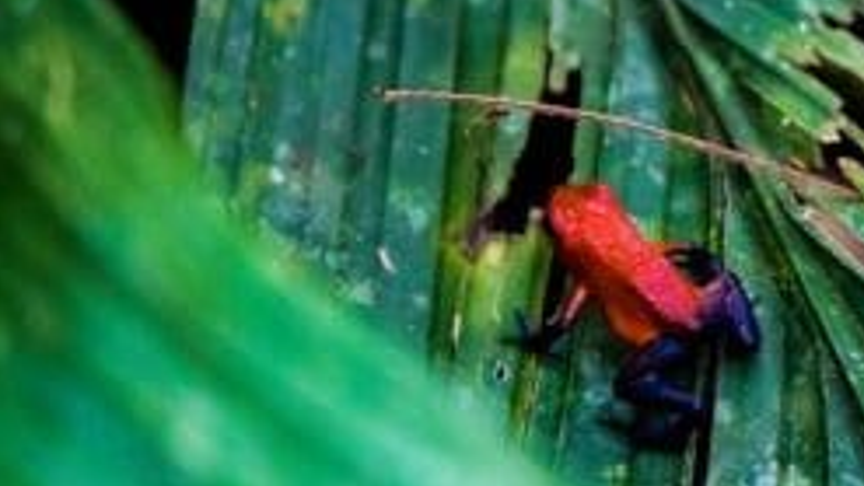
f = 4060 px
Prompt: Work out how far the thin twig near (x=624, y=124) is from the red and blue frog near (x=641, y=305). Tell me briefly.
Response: Best guess: 2.0 cm.

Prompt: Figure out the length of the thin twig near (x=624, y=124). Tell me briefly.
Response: Around 4.0 cm long.

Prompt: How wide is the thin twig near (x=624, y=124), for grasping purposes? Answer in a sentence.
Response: I'd estimate 0.1 cm.

